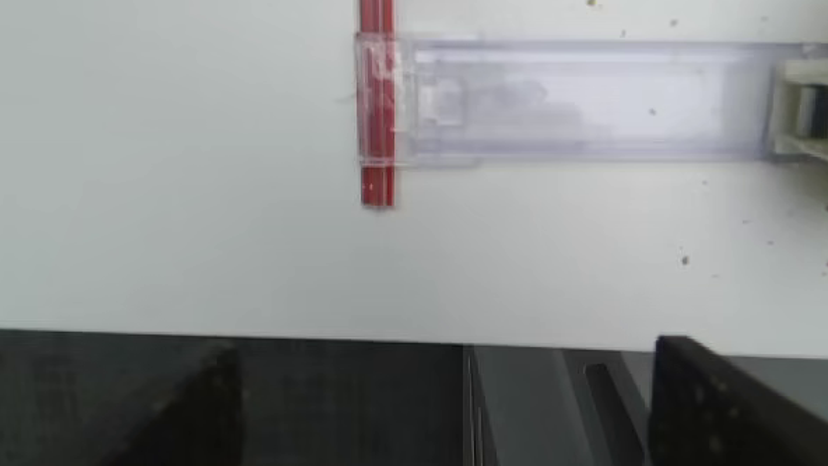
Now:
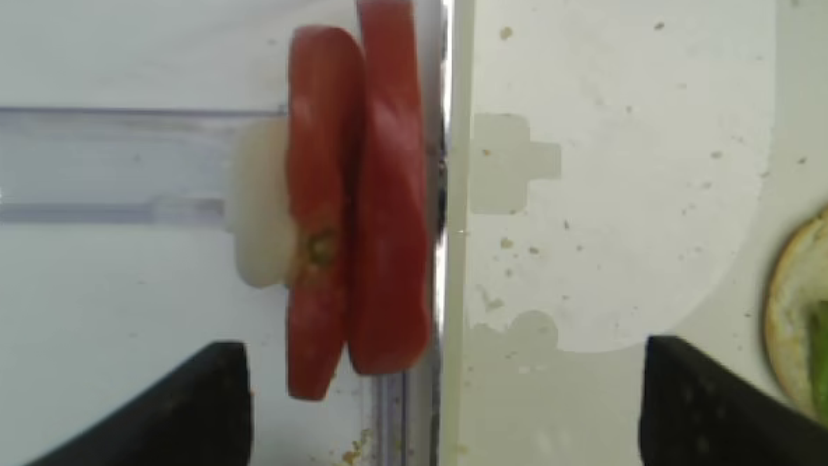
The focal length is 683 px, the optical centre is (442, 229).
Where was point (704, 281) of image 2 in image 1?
out of view
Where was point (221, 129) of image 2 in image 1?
out of view
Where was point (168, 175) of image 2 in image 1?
out of view
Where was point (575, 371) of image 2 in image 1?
out of view
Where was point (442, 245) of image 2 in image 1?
out of view
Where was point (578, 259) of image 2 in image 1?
out of view
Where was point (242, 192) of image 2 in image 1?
out of view
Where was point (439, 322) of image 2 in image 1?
out of view
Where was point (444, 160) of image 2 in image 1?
out of view
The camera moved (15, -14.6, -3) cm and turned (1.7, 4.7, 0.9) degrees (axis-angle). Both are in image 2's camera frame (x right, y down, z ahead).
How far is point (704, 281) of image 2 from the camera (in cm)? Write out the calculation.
Same point in image 1: out of view, so can't triangulate
Estimated depth ~ 22.2 cm
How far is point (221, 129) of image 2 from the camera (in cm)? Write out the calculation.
Same point in image 1: out of view, so can't triangulate
Estimated depth ~ 20.3 cm
